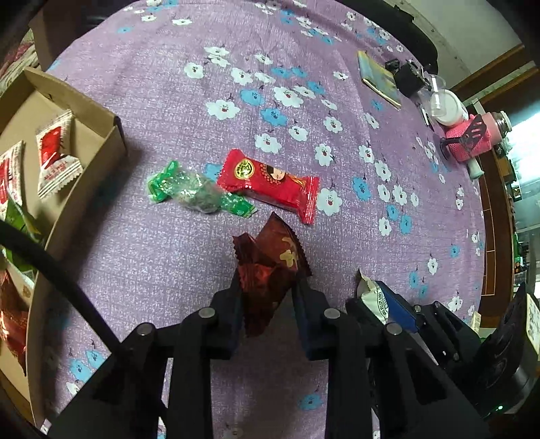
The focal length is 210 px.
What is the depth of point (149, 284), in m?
0.108
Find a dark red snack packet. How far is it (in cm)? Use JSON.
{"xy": [273, 257], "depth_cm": 11.2}
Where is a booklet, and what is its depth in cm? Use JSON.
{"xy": [378, 81], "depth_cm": 23.4}
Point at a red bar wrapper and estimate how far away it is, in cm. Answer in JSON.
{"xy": [270, 184], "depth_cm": 12.9}
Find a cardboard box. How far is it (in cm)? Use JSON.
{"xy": [111, 142], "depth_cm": 8.8}
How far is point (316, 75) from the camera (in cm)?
19.3
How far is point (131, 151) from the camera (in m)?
0.117
